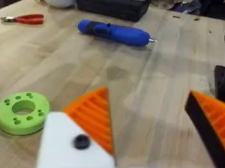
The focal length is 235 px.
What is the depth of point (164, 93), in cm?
47.1
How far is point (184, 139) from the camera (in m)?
0.376
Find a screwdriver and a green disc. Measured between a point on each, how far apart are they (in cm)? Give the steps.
Screwdriver: pixel (113, 33), depth ~ 63.4 cm
Green disc: pixel (22, 112), depth ~ 40.2 cm
Offset across the image ~ 25.7 cm
Depth offset = 63.4 - 40.2 = 23.2 cm
Distance = sqrt(offset across the image**2 + depth offset**2) = sqrt(25.7**2 + 23.2**2) = 34.6 cm
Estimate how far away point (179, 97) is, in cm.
46.3
